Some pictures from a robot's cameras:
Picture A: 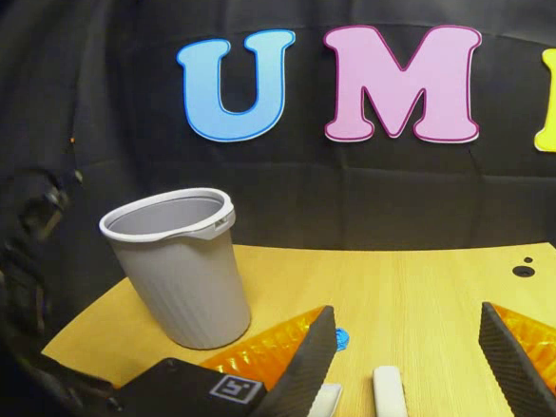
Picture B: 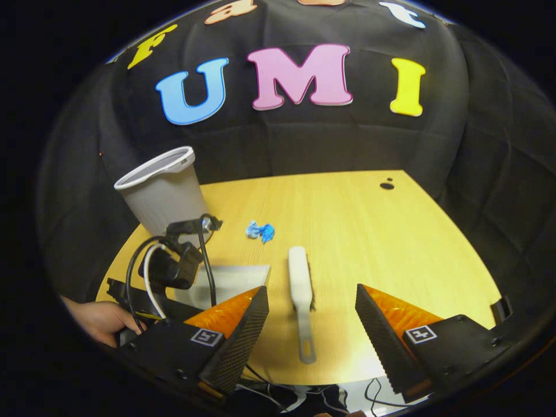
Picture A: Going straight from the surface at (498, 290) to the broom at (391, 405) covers 36.2cm.
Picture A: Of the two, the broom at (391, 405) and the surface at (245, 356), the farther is the broom at (391, 405).
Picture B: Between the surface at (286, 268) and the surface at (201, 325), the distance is 28.9cm.
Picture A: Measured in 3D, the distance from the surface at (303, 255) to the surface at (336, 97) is 41.5cm.
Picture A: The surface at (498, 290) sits 44.5cm from the camera.
